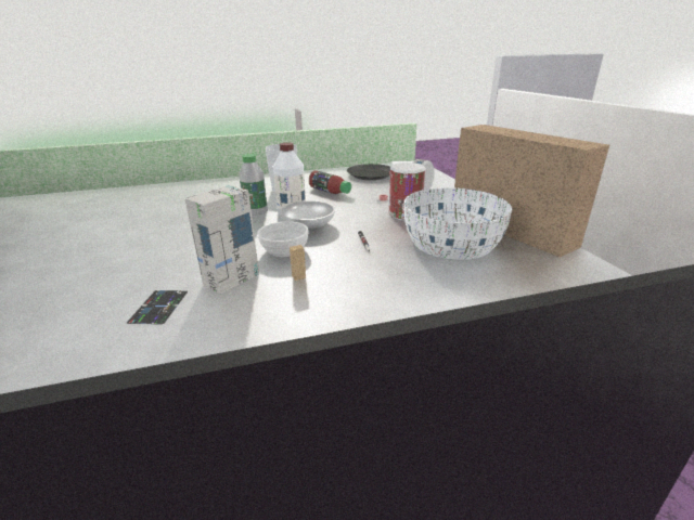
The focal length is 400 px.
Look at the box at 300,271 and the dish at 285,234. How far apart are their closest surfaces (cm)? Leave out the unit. 5.7
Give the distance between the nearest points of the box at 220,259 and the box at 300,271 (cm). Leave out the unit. 5.7
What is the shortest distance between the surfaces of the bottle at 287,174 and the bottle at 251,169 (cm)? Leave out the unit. 2.4
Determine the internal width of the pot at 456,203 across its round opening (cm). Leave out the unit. 18.6
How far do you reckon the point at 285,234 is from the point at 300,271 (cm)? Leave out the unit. 15.4
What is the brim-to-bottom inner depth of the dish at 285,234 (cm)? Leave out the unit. 3.3
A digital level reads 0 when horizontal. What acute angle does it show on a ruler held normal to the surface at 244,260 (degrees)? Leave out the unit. 0
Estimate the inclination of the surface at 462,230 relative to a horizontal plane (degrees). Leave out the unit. 87
